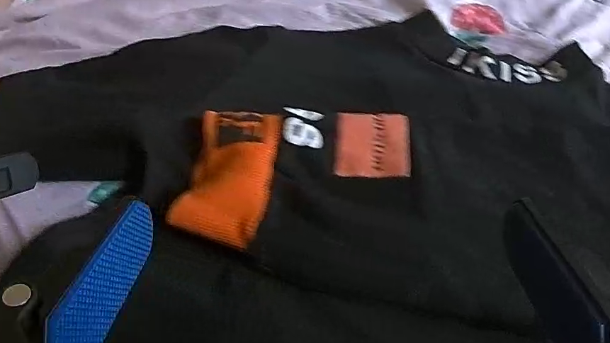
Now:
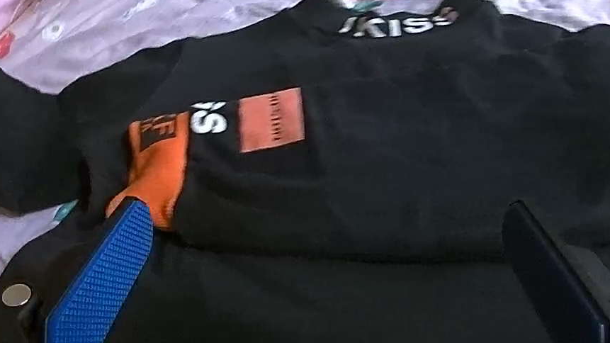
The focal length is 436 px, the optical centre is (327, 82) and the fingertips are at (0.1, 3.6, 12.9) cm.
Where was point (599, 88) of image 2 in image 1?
out of view
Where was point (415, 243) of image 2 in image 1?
[514, 312]
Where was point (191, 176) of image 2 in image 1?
[276, 191]
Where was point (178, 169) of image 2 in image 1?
[263, 181]
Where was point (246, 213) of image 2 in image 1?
[334, 247]
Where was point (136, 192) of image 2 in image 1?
[206, 197]
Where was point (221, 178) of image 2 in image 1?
[311, 201]
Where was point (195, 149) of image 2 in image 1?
[285, 162]
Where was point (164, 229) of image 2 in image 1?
[239, 249]
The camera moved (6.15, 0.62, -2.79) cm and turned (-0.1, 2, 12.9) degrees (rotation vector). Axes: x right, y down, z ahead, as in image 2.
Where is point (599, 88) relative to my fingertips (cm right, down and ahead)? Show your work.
Same point in image 1: out of view, so can't triangulate
Estimated depth ≈ 23.9 cm
Right of the camera ≈ 17.3 cm
Down from the camera ≈ 0.3 cm
Offset = (right, down, depth) - fingertips = (17.3, 0.3, 23.9) - (0.1, 3.6, 12.9) = (17.2, -3.3, 11.0) cm
Between the fingers? no
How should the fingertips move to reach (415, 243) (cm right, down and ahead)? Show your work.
Same point in image 1: (514, 312)
Lens distortion: too large to triangulate
Estimated depth ≈ 20.4 cm
Right of the camera ≈ 4.4 cm
Down from the camera ≈ 8.0 cm
Offset = (right, down, depth) - fingertips = (4.4, 8.0, 20.4) - (0.1, 3.6, 12.9) = (4.3, 4.4, 7.5) cm
Between the fingers? no
